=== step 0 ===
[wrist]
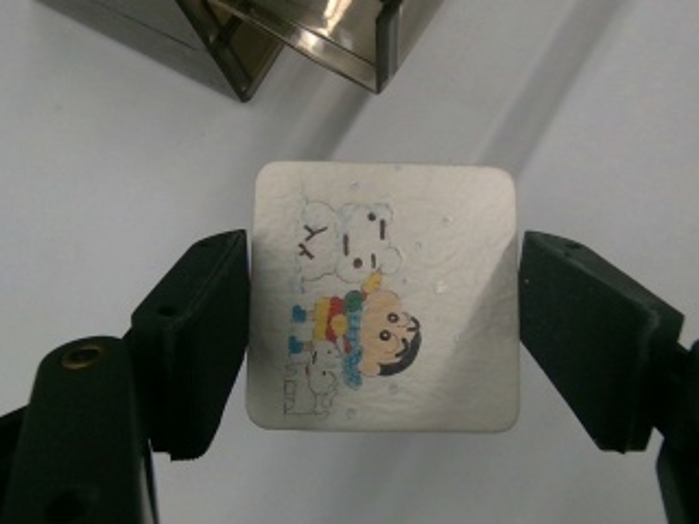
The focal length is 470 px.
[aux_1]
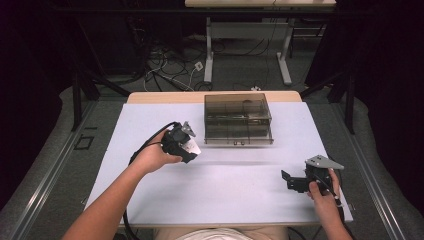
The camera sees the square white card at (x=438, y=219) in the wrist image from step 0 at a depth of 101 mm.
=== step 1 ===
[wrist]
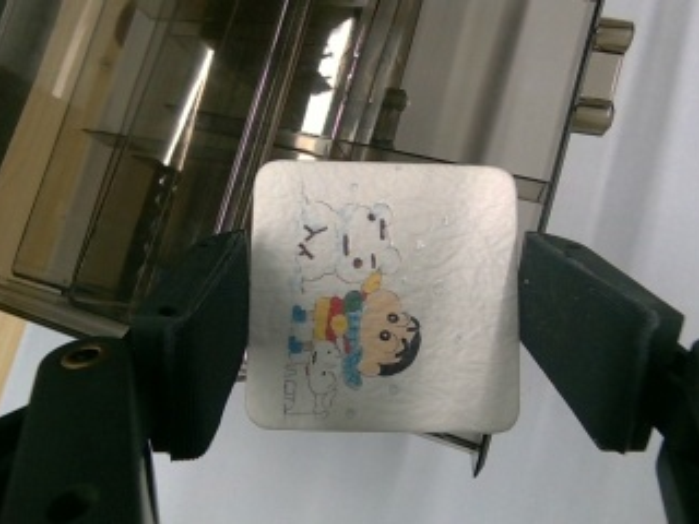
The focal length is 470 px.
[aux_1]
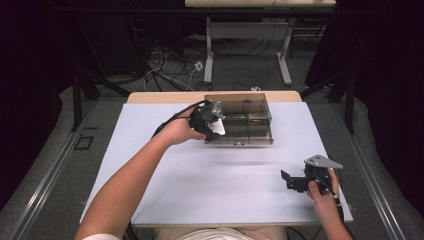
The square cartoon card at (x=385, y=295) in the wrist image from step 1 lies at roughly 100 mm from the camera.
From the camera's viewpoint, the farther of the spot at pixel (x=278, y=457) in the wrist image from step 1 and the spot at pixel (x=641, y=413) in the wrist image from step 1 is the spot at pixel (x=278, y=457) in the wrist image from step 1.
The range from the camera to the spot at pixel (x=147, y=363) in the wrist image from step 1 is 69 mm.
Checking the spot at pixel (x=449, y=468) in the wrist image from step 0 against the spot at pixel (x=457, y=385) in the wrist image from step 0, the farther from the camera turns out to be the spot at pixel (x=449, y=468) in the wrist image from step 0.
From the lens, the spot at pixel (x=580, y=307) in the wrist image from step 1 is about 81 mm away.
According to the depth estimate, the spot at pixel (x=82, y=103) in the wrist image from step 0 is 213 mm from the camera.
